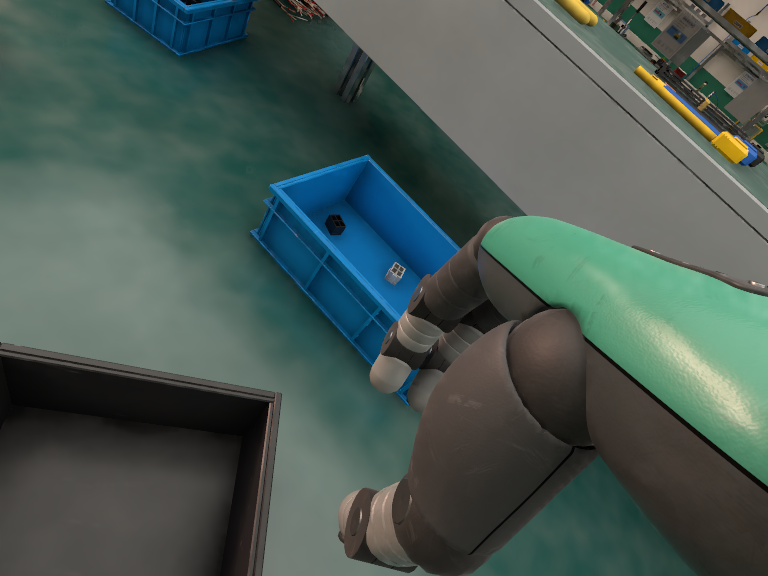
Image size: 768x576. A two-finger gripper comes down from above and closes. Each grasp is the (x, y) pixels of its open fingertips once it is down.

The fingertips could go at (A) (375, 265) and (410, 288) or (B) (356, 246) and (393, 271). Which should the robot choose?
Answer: A

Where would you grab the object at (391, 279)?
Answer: [[381, 268], [403, 284]]

